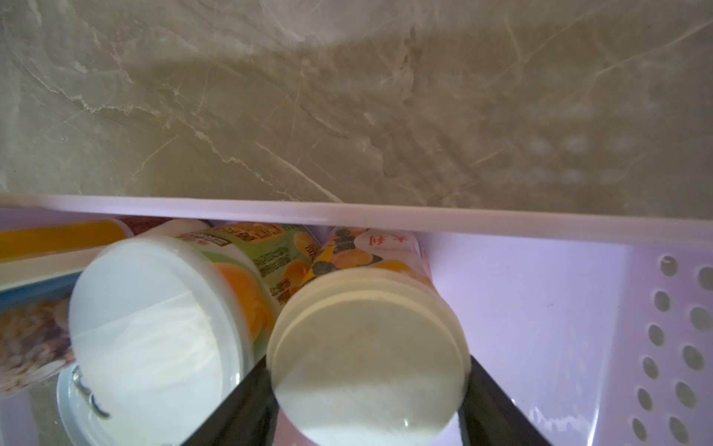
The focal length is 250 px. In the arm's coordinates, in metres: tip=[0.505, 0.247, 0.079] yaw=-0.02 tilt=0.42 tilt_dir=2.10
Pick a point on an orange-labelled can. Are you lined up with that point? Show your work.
Orange-labelled can: at (366, 340)
Spot straight below the gripper: (364, 366)
Gap right in the image ≈ 0.006 m
Gap up in the image ≈ 0.023 m
Image right, in the arm's axes = (cos(yaw), sin(yaw)) = (cos(-0.02), sin(-0.02)) = (1.000, -0.020)
Image up, in the arm's axes = (-sin(yaw), cos(yaw)) = (0.020, 1.000)
Move = gap right × image right + gap up × image up = 0.006 × (1.000, -0.020) + 0.023 × (0.020, 1.000) = (0.006, 0.023) m
New position = tip + move = (0.505, 0.247) + (0.006, 0.023) = (0.511, 0.270) m
Length of the move = √(0.006² + 0.023²) = 0.024 m
Lined up (within 0.02 m)? 0.024 ≥ 0.02, so no
